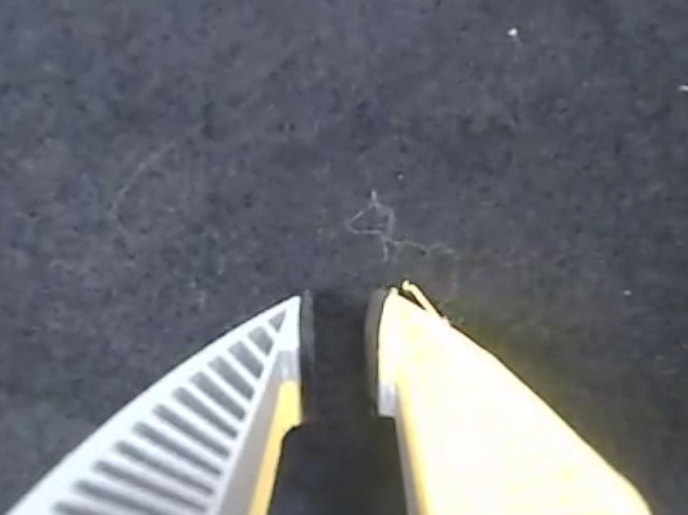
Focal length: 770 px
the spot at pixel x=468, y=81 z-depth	12.0 centimetres.
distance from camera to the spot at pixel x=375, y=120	12.2 centimetres.
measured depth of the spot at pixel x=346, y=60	12.1 centimetres.
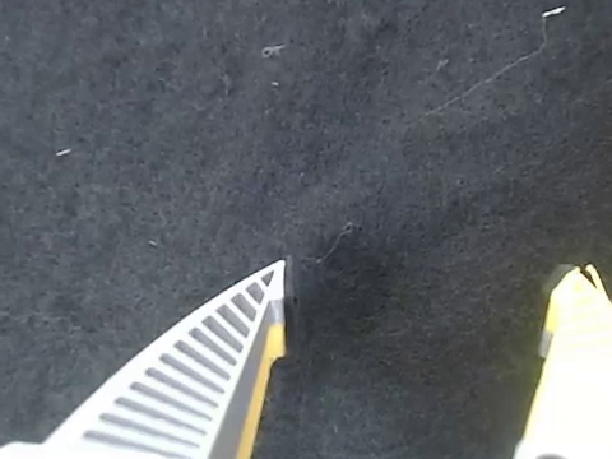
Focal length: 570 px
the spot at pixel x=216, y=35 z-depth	13.7 centimetres.
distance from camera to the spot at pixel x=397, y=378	14.2 centimetres.
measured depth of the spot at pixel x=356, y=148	13.7 centimetres.
